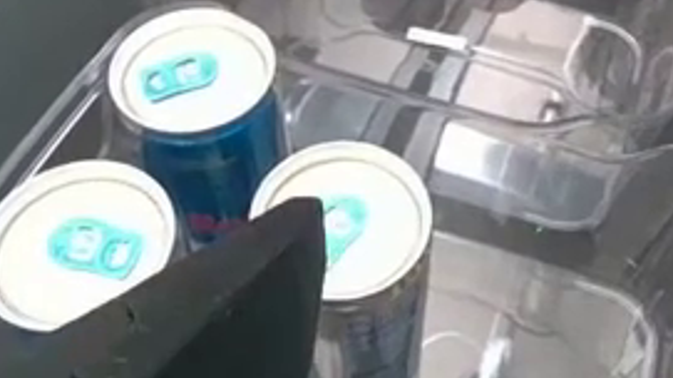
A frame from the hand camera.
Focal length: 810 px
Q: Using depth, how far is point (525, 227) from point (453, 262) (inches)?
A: 1.5
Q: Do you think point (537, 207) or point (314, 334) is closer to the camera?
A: point (314, 334)
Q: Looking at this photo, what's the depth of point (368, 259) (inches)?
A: 8.8
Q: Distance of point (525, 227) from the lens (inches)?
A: 15.0
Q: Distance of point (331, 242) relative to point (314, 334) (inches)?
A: 4.7
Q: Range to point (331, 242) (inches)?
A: 8.9
